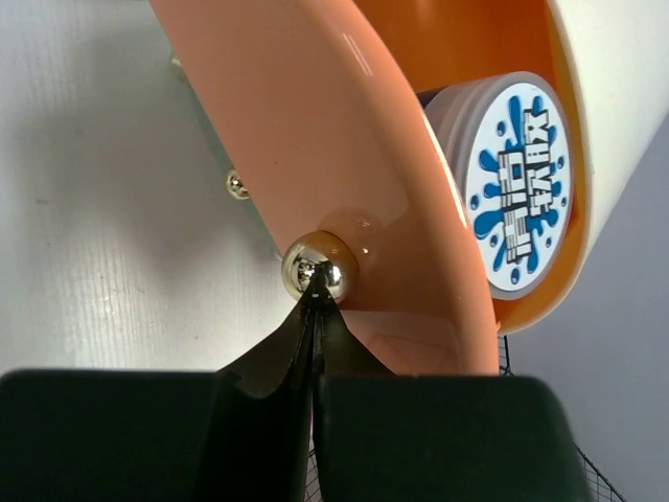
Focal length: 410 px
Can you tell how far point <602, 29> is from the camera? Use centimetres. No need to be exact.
13 centimeters
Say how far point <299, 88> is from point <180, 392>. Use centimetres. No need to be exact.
8 centimeters
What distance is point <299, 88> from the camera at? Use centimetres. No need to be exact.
9 centimeters
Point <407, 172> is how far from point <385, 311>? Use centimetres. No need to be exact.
5 centimeters
